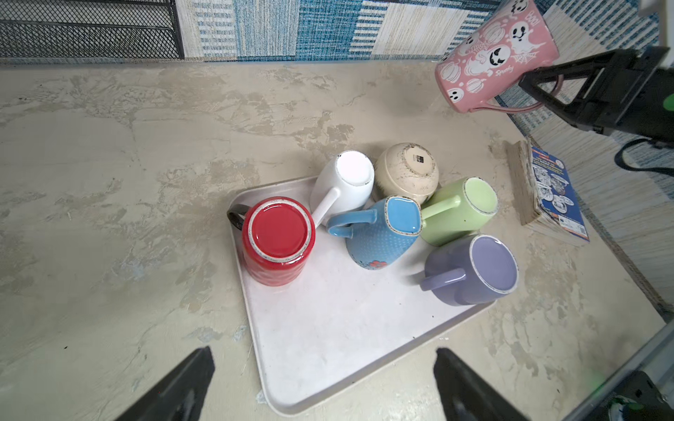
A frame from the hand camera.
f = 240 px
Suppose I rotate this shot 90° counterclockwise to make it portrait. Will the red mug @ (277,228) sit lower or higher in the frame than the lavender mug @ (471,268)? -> lower
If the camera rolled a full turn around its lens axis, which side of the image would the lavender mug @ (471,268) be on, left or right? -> right
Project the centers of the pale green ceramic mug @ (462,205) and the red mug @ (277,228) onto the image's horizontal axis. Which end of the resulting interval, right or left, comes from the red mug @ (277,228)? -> left
